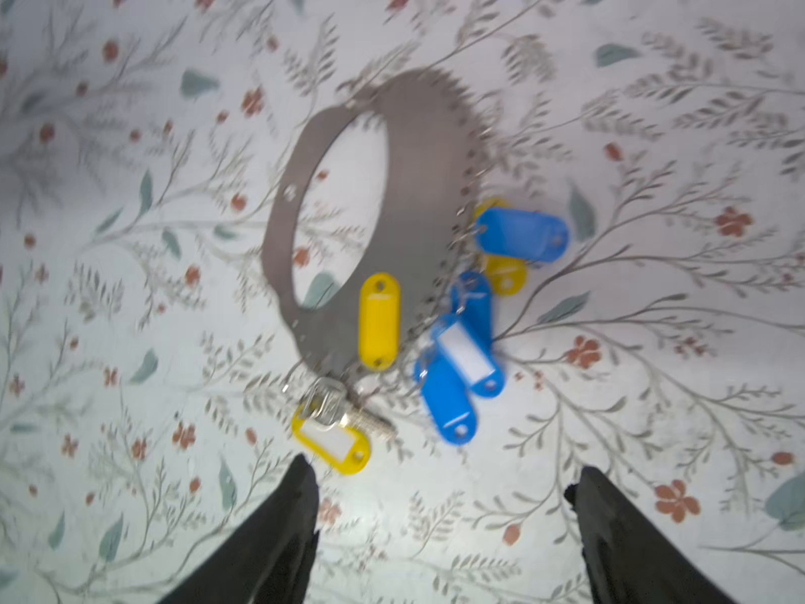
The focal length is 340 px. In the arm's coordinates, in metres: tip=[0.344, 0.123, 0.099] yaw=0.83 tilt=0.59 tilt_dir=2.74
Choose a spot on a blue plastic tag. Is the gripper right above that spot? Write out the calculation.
Blue plastic tag: pixel (473, 363)
Going straight down, the gripper lands at: (481, 410)
Error right in the image ≈ -0.002 m
Error up in the image ≈ 0.023 m
Image right, in the arm's axes = (cos(yaw), sin(yaw)) = (cos(0.83), sin(0.83)) = (0.675, 0.738)
Image up, in the arm's axes = (-sin(yaw), cos(yaw)) = (-0.738, 0.675)
Move = error right × image right + error up × image up = -0.002 × (0.675, 0.738) + 0.023 × (-0.738, 0.675) = (-0.018, 0.014) m
New position = tip + move = (0.344, 0.123) + (-0.018, 0.014) = (0.326, 0.137) m
Distance to move = √((-0.018)² + 0.014²) = 0.023 m
Lined up (within 0.02 m)? 0.023 ≥ 0.02, so no
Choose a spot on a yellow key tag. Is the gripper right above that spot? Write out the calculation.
Yellow key tag: pixel (379, 311)
Going straight down, the gripper lands at: (481, 410)
Error right in the image ≈ -0.054 m
Error up in the image ≈ 0.050 m
Image right, in the arm's axes = (cos(yaw), sin(yaw)) = (cos(0.83), sin(0.83)) = (0.675, 0.738)
Image up, in the arm's axes = (-sin(yaw), cos(yaw)) = (-0.738, 0.675)
Move = error right × image right + error up × image up = -0.054 × (0.675, 0.738) + 0.050 × (-0.738, 0.675) = (-0.073, -0.006) m
New position = tip + move = (0.344, 0.123) + (-0.073, -0.006) = (0.271, 0.117) m
Distance to move = √((-0.073)² + (-0.006)²) = 0.073 m
Lined up (within 0.02 m)? 0.073 ≥ 0.02, so no
